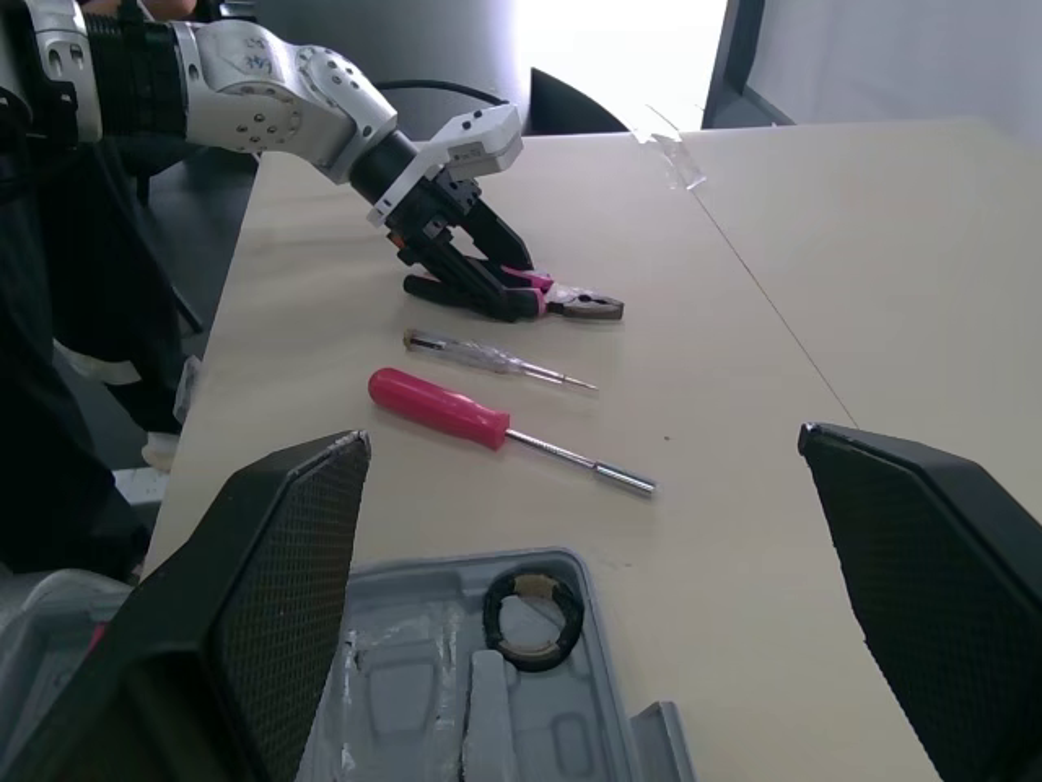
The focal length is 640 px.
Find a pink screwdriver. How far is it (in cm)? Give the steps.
Position in the image: (432, 406)
Opposite edges: (370, 382), (653, 490)
Size in pixels = √((653 − 370)² + (490 − 382)²) = 303 px
Actual size ≈ 17.1 cm
Distance from the camera = focal length × actual size / size in pixels = 640 × 17.1 / 303 = 36.1 cm
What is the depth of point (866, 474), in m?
0.083
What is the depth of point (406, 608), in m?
0.287
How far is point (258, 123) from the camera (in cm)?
36.2
